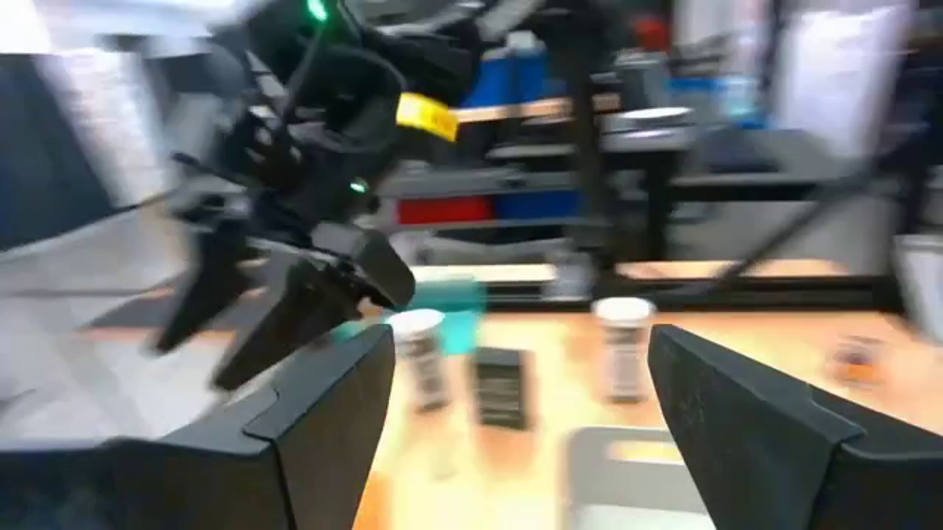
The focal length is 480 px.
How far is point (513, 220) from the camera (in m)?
2.445
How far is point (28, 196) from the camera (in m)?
3.887
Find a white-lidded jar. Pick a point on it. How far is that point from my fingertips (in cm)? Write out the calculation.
Where the fingertips would meet: pixel (519, 353), depth ≈ 11.0 cm
White-lidded jar: pixel (624, 314), depth ≈ 47.9 cm
Forward = object depth - fingertip depth = 47.9 - 11.0 = 36.9 cm
Right of the fingertips ≈ 13.9 cm
Down from the fingertips ≈ 2.6 cm
Distance = √(forward² + right² + down²) = √(36.9² + 13.9² + 2.6²) = 39.5 cm
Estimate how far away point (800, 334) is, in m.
0.594
